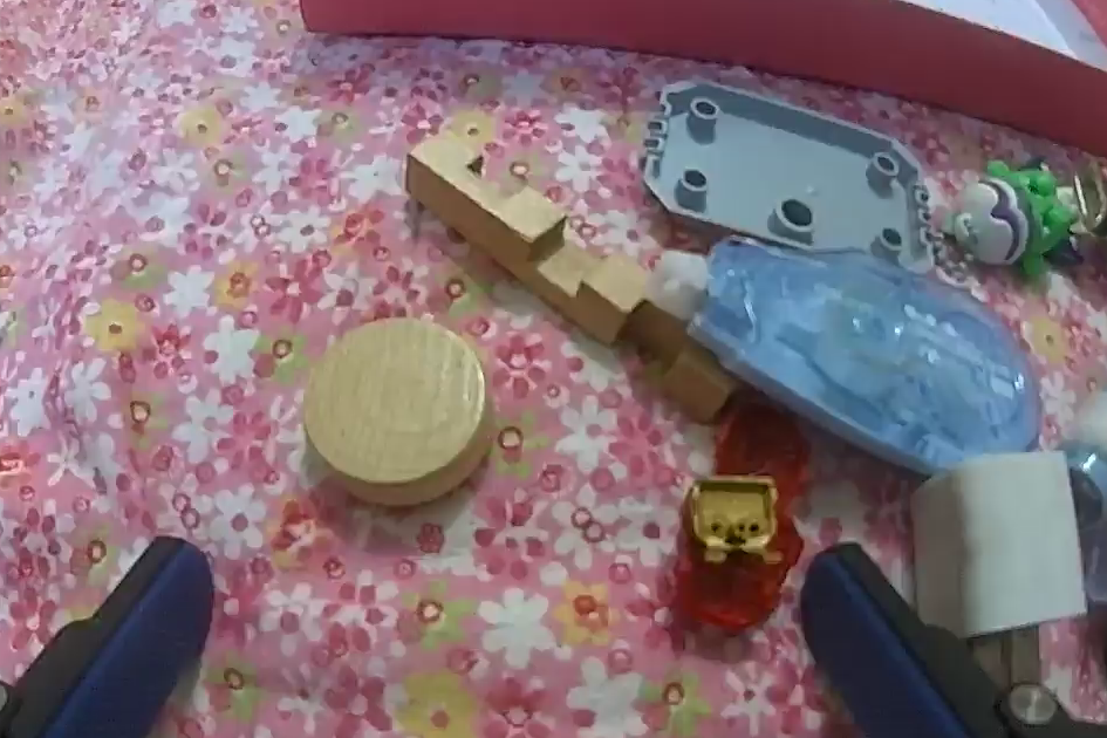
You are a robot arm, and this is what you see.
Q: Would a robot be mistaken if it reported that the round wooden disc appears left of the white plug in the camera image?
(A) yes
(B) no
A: B
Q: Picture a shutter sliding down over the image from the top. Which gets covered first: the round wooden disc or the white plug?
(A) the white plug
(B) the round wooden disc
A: B
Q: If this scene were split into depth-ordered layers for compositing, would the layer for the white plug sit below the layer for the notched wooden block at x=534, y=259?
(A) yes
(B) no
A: B
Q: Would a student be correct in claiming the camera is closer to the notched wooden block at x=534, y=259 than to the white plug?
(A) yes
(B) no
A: B
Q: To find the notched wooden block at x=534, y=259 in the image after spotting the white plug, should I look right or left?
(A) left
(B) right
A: A
